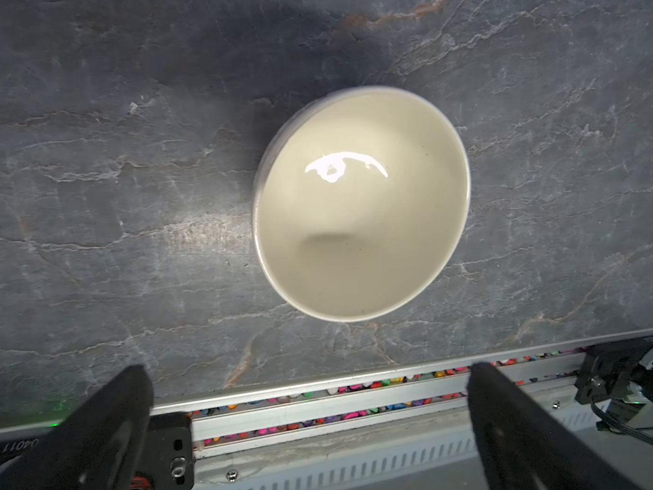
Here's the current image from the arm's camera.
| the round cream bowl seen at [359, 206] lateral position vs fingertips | Right by 4.3 cm |
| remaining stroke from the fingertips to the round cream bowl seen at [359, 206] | 13.9 cm |
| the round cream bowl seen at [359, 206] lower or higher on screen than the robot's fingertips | Higher |
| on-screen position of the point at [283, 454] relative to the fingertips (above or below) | Below |
